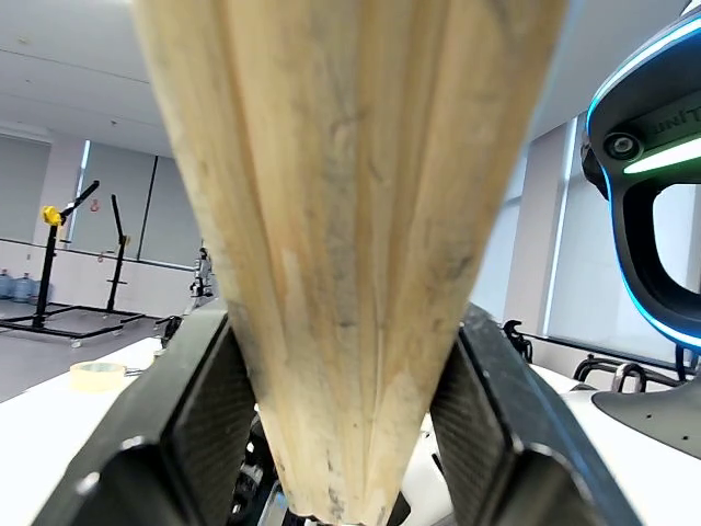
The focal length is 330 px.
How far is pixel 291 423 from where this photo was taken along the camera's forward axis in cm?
8.0

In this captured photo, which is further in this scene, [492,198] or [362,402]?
[362,402]

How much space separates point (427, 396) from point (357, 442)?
0.072ft

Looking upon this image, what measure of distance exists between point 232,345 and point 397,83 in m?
0.056

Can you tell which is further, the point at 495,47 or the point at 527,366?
the point at 527,366

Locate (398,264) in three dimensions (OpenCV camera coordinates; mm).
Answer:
(8, -3, 55)

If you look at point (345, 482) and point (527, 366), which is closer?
point (527, 366)

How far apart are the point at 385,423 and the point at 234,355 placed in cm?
3.7

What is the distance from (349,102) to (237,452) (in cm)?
7.3

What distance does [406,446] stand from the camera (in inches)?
3.28

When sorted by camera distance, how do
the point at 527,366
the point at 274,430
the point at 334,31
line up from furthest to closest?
the point at 274,430, the point at 527,366, the point at 334,31

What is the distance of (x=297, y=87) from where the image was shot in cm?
4.1

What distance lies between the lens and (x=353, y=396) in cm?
7.0

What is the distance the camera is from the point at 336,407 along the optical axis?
0.073m

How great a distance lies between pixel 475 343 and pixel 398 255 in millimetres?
25

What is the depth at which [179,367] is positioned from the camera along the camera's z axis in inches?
2.37

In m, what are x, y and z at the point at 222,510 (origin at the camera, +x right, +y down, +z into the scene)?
(-0.026, 0.047, 0.068)

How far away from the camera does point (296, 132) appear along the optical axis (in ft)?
0.147

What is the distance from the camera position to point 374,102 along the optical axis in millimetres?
42

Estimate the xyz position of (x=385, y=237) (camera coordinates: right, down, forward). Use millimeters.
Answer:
(6, -7, 53)

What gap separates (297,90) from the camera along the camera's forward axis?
4.2 cm

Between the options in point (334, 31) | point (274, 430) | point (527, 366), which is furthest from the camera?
point (274, 430)
